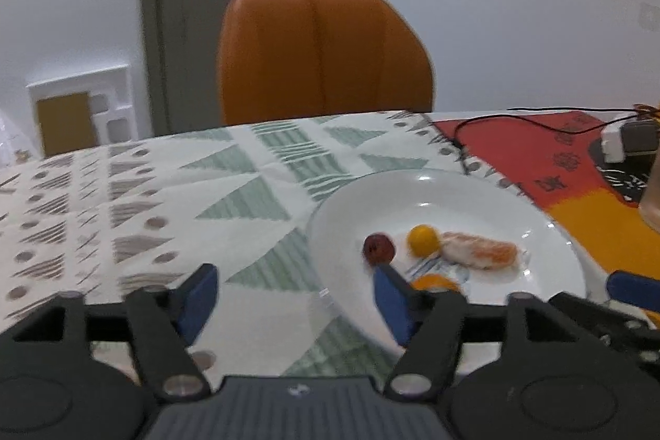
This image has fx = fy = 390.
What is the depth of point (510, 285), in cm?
25.6
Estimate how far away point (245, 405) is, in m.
0.054
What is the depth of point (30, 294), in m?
0.230
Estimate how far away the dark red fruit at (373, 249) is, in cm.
27.2
